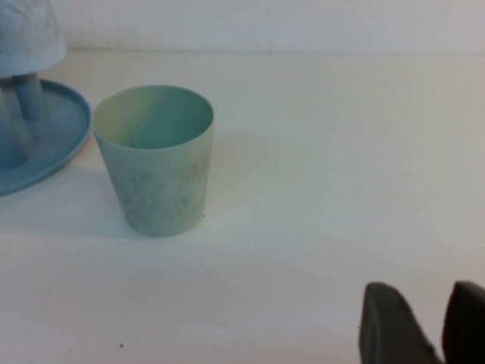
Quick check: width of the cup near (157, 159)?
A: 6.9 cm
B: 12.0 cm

A

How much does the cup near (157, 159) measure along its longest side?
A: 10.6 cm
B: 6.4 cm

A

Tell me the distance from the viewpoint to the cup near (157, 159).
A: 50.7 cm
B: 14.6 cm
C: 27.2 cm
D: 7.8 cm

C

